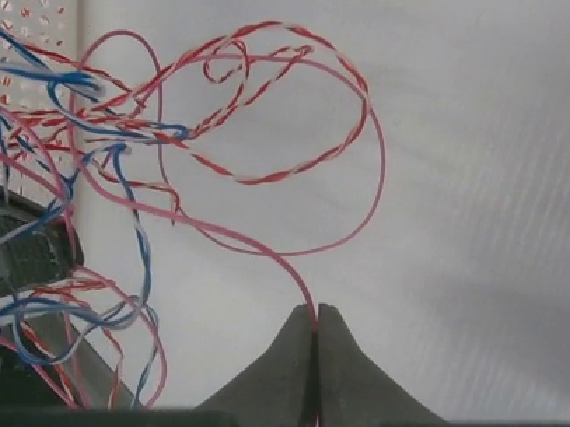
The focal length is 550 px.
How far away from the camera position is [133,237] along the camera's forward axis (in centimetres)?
34.3

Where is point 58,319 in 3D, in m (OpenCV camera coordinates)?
(-0.167, 0.079, 0.412)

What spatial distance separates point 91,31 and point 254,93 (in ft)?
0.564

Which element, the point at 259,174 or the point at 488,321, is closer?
the point at 488,321

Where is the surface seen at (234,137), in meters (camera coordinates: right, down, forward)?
(-0.025, -0.038, 0.281)

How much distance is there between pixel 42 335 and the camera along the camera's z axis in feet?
1.407

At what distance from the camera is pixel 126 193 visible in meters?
0.334

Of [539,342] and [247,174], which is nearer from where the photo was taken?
[539,342]

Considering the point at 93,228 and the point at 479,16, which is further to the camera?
the point at 93,228

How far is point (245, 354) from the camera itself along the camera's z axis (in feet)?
0.889

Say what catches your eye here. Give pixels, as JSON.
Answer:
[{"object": "plain pink wire", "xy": [350, 237]}]

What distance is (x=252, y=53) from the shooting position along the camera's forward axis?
10.76 inches

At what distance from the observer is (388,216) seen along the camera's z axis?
21.5 cm

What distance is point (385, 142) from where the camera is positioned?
0.218 m

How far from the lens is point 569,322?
16.6 cm

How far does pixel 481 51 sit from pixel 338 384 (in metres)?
0.146

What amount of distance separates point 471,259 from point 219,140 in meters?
0.149

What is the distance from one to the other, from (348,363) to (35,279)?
0.083 metres
